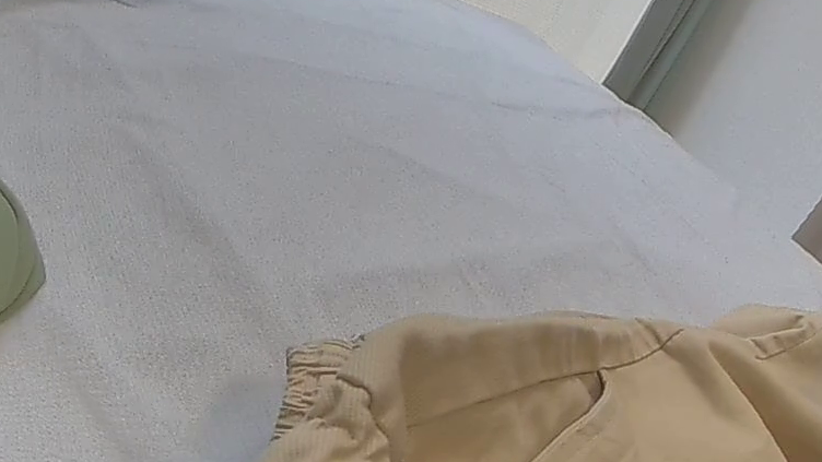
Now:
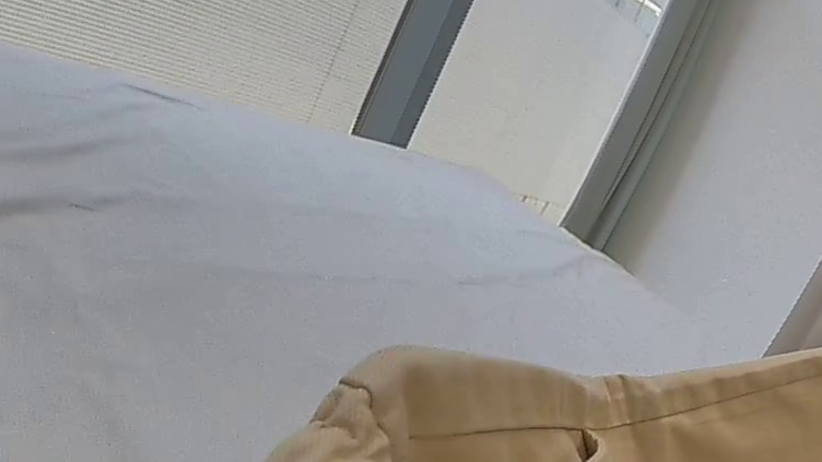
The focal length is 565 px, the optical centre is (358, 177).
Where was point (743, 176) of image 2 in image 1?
[785, 60]
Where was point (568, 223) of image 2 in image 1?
[610, 82]
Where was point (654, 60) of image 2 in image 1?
out of view
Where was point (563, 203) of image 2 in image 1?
[604, 64]
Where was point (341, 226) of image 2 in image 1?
[379, 49]
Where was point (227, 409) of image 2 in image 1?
[267, 167]
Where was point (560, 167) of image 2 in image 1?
[599, 37]
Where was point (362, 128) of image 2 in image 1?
out of view
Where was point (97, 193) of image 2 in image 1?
out of view
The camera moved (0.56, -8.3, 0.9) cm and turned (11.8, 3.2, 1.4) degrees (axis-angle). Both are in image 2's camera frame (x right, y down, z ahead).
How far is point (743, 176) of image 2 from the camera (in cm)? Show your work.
In image 1: (785, 60)
Lens distortion: too large to triangulate
Depth ≈ 176.7 cm
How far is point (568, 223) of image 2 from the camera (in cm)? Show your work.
In image 1: (610, 82)
Lens distortion: too large to triangulate
Depth ≈ 204.7 cm
